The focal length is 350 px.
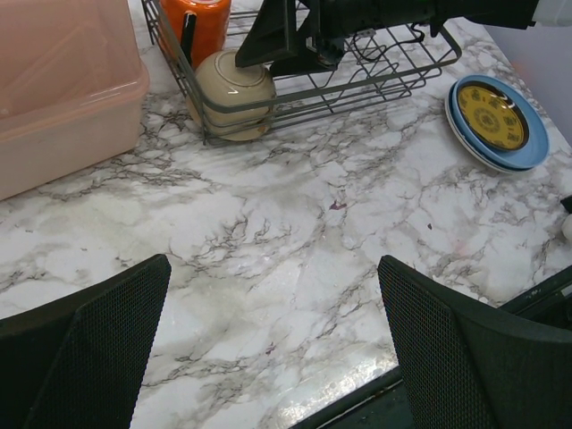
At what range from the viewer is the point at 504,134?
612 millimetres

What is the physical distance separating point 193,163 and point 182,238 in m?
0.099

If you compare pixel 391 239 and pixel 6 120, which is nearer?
pixel 6 120

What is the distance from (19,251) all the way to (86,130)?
0.446ft

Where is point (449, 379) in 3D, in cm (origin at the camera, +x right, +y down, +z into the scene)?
(4.0, 4.0, 8.6)

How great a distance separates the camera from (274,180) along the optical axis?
456 millimetres

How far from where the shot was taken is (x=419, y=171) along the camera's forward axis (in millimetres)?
544

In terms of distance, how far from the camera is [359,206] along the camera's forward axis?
48.2 cm

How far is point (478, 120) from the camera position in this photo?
0.607 m

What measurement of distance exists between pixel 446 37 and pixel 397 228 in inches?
11.55

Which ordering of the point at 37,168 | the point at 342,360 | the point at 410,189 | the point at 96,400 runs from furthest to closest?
the point at 410,189 > the point at 342,360 > the point at 37,168 > the point at 96,400

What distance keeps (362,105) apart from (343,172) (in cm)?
13.8

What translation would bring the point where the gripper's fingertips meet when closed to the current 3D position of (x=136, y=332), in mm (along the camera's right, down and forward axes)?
(-45, 20, -31)

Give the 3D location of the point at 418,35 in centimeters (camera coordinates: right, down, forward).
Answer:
(26.2, -36.9, 69.7)

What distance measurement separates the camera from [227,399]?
0.339 metres

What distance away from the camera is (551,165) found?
2.166ft

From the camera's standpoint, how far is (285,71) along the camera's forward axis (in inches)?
17.36

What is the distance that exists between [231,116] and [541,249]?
52.7cm

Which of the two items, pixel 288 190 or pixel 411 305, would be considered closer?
pixel 411 305

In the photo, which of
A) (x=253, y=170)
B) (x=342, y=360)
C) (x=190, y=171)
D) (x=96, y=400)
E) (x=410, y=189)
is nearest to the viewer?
(x=96, y=400)

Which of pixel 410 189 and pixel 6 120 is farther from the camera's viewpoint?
pixel 410 189

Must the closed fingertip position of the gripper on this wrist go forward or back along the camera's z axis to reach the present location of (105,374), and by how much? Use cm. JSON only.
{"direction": "back", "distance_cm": 5.0}

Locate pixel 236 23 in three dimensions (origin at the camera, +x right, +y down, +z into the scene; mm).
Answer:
(-82, -309, 549)

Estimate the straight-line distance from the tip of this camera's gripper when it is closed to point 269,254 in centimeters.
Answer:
26.5

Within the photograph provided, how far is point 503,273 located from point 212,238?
0.426 metres

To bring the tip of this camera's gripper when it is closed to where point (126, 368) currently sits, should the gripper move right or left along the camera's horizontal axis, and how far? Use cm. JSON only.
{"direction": "left", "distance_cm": 4.6}

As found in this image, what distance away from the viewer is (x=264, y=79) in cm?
40.4
